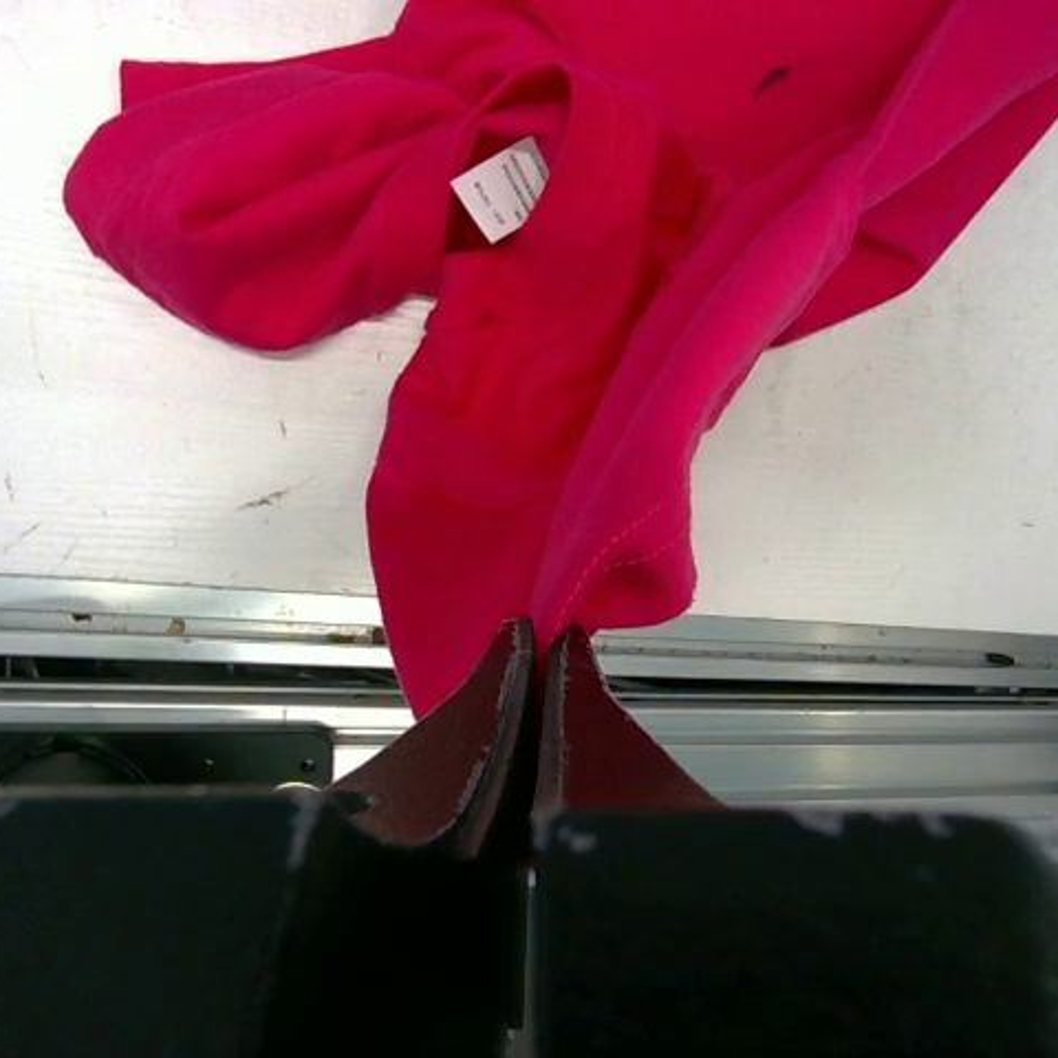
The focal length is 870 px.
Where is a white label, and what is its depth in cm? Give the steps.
Pixel: (501, 190)
Edge pixels: (467, 217), (546, 164)
Apparent size = √((546 − 467)² + (217 − 164)²) = 95 px
Physical size ≈ 3.3 cm
Depth = focal length × physical size ÷ apparent size = 870 × 3.3 ÷ 95 = 30.2 cm
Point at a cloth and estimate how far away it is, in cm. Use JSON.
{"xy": [609, 265], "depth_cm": 31.5}
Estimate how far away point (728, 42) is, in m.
0.341
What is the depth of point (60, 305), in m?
0.316
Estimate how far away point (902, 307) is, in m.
0.395
